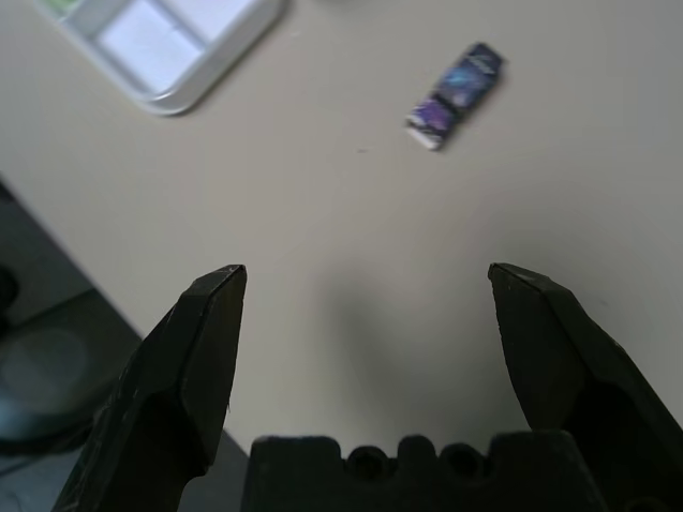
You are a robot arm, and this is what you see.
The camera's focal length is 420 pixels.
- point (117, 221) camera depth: 20.1 cm
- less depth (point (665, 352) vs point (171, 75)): Point (665, 352)
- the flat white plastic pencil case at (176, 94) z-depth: 19.3 cm
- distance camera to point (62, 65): 20.8 cm
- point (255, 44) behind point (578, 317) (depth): 10.6 cm
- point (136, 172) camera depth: 20.1 cm
